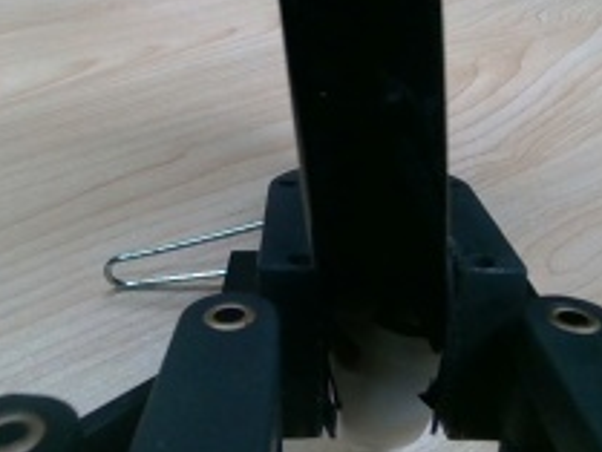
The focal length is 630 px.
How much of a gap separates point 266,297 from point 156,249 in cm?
14.4

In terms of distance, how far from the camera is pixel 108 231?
0.728ft

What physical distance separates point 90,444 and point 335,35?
4.9cm

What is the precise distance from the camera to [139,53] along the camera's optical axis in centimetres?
32.3

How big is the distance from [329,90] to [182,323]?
3.2cm

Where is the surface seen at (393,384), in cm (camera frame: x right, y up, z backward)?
(1.2, -2.1, -8.5)

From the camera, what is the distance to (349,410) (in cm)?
8.9

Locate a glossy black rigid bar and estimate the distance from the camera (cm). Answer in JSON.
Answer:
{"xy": [361, 56], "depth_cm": 6.5}

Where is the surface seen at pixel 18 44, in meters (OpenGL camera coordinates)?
(-0.146, 0.094, -0.317)

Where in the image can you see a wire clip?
(171, 263)

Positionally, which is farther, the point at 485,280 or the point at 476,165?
the point at 476,165

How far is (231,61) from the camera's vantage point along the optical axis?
12.83 inches

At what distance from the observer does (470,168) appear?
27.3 centimetres

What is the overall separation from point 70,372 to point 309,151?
0.448 feet

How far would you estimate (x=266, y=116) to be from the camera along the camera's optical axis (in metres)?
0.289

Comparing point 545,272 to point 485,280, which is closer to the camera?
point 485,280

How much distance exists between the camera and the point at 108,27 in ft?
1.123

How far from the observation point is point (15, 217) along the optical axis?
0.732 feet

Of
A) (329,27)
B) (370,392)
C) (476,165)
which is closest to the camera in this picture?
(329,27)
